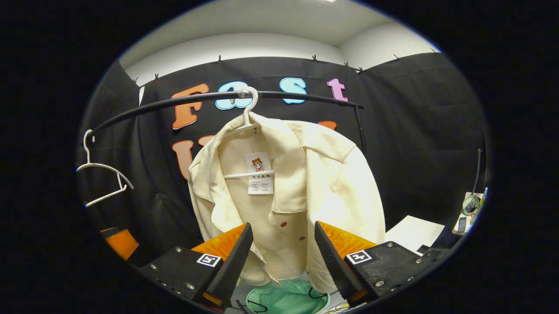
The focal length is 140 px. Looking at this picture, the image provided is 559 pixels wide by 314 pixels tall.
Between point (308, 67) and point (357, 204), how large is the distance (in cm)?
118.4

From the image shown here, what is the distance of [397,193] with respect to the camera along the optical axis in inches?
37.85

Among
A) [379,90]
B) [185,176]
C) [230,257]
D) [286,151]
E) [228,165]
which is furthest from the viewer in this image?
[379,90]

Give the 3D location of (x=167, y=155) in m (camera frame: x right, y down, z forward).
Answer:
(-0.702, -0.035, 0.658)

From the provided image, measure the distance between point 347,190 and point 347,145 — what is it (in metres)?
0.082

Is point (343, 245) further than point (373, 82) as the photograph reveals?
No

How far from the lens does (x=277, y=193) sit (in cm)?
23.6

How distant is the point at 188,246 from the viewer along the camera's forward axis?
0.659m

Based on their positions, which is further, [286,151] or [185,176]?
[185,176]

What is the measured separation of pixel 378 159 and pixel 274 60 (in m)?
1.327

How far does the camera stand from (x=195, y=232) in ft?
2.368

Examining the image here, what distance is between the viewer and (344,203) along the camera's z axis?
7.40 inches

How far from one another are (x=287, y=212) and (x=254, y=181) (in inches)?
3.83

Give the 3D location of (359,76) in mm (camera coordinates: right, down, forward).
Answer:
(853, -1030, 1067)

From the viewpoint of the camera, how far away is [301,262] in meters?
0.310

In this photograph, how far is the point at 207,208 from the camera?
0.264 metres

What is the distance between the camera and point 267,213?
0.278m
